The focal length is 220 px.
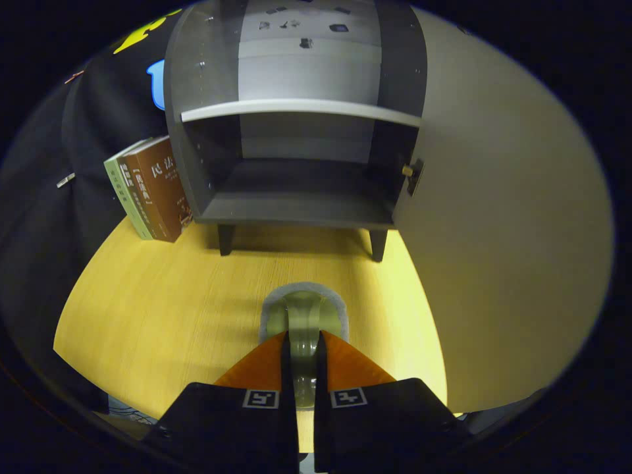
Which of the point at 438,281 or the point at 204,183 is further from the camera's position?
the point at 204,183

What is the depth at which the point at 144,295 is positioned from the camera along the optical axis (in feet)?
1.07

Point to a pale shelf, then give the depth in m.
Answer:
(302,108), 0.220 m

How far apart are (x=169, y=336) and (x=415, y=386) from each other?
1.264 ft

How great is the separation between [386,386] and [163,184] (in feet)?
1.70

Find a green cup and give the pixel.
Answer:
(304,316)

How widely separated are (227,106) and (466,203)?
0.993 feet

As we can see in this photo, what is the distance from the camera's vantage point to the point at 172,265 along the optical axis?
15.53 inches

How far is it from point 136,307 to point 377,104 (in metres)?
0.78

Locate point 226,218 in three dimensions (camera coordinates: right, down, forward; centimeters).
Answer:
(-15.1, -3.6, 34.1)

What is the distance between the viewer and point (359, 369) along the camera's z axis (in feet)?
0.29

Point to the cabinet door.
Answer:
(503, 224)

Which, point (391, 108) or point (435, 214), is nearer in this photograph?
point (435, 214)

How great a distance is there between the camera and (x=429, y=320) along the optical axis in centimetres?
32.7

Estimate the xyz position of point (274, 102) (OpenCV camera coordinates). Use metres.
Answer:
(-0.048, -0.193, 0.215)

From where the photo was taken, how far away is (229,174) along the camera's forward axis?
45.8 cm

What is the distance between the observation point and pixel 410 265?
16.98 inches

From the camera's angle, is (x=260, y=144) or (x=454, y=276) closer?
(x=454, y=276)

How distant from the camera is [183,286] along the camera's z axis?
1.176 feet

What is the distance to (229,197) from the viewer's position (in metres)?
0.39
